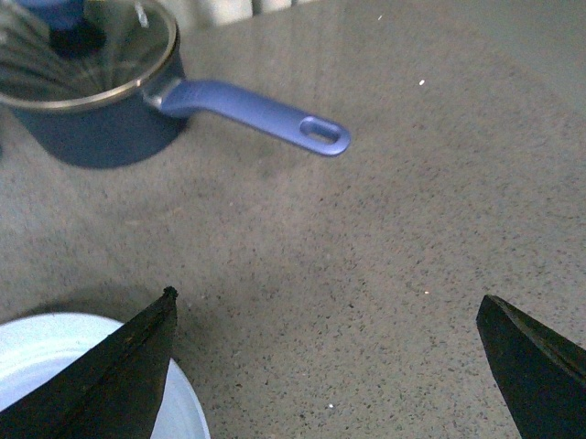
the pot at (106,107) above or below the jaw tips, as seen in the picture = above
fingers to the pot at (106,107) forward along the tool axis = 21cm
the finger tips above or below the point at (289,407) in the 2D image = above
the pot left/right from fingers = 15cm to the left
